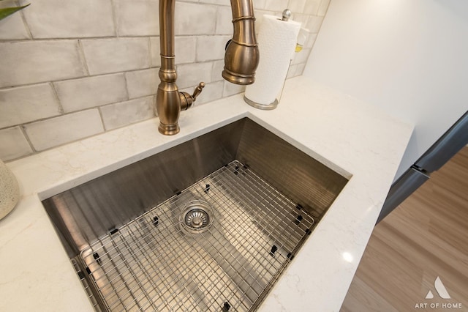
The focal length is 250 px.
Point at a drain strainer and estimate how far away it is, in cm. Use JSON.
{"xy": [197, 217], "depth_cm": 74.1}
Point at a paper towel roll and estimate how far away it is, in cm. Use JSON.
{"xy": [272, 61], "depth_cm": 76.0}
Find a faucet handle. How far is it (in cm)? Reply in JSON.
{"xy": [190, 98], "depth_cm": 63.6}
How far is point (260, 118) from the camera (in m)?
0.800
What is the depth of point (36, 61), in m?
0.463
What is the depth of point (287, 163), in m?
0.776
